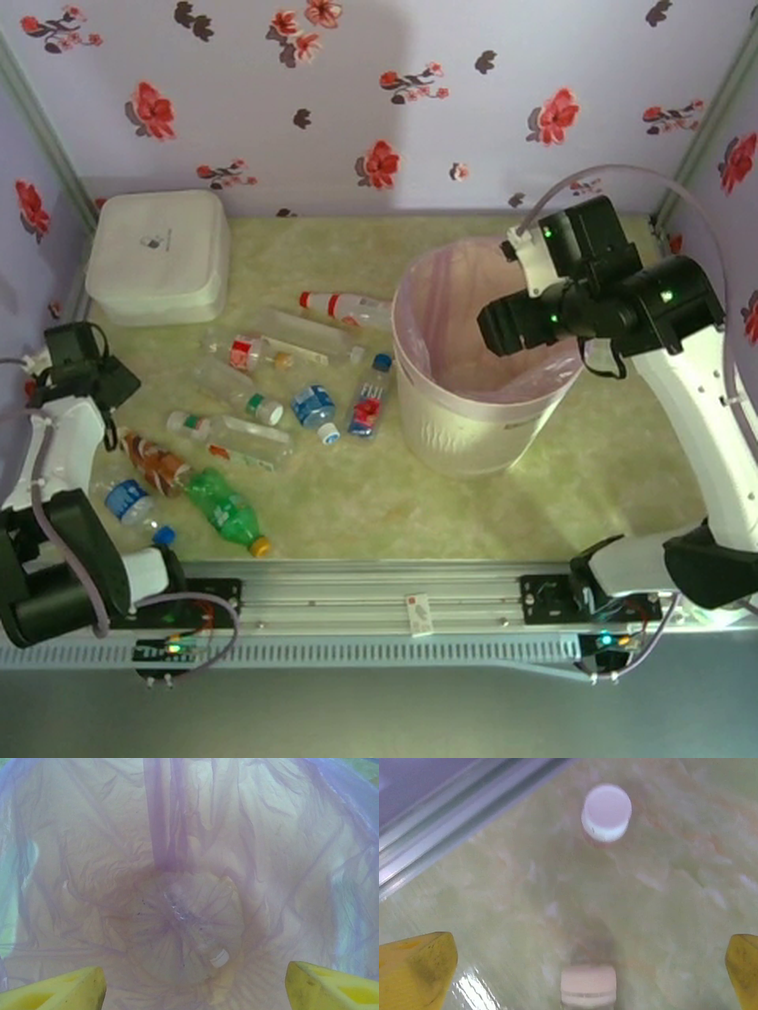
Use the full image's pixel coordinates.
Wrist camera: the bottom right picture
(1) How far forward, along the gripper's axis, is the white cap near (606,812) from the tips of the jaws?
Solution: 6.7 centimetres
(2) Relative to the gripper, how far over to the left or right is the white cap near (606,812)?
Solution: 0.7 centimetres to the right
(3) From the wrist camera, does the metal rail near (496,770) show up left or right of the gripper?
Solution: left
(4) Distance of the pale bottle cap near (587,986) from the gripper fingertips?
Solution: 7.4 centimetres
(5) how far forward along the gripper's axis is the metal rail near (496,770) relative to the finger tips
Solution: 14.0 centimetres
